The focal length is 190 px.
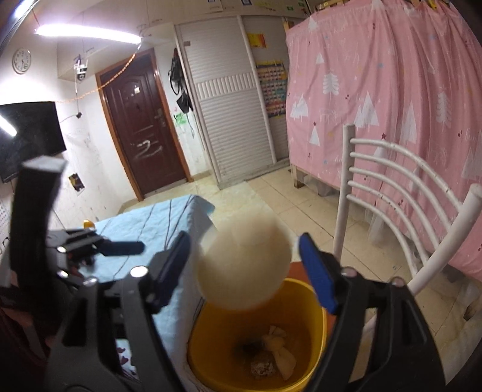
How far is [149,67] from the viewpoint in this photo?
182.0 cm

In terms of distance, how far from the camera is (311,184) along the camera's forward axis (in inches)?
64.81

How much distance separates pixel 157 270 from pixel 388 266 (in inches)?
46.66

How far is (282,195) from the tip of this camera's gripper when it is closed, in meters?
1.629

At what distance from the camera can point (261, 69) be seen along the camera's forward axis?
1.779 metres

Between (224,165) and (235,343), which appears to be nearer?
(235,343)

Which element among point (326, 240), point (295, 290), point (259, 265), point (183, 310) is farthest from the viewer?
point (326, 240)

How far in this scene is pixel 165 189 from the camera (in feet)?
8.316

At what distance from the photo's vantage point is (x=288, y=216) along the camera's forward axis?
56.33 inches

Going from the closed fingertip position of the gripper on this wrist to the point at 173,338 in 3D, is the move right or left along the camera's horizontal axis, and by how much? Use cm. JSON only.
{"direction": "left", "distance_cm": 7.8}

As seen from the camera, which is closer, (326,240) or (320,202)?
(326,240)

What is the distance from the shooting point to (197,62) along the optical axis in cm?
151.7

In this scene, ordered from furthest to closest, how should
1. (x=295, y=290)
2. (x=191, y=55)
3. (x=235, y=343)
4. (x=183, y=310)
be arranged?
(x=191, y=55) → (x=235, y=343) → (x=295, y=290) → (x=183, y=310)

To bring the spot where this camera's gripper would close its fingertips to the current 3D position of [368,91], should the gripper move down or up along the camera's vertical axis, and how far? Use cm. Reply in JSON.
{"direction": "up", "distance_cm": 59.6}

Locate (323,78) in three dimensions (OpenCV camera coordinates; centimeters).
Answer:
(54.2, -76.3, 102.5)

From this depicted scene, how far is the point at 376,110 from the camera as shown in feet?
2.492

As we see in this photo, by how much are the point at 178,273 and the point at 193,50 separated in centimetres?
207.0

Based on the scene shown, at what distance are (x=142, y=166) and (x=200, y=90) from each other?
1.349 m

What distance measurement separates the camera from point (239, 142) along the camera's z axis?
6.557ft

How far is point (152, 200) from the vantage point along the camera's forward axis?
7.663 ft

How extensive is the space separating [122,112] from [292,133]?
216.1cm

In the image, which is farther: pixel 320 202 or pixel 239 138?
pixel 239 138

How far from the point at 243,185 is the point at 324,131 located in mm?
1143

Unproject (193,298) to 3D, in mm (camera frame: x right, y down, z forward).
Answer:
(-75, 159, 233)

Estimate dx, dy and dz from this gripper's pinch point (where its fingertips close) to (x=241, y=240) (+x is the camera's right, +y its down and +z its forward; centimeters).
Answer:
(-0.3, -0.8, -2.7)

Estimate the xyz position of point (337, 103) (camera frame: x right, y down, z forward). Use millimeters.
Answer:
(607, -564, 1002)

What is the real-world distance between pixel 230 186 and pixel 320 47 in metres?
1.697
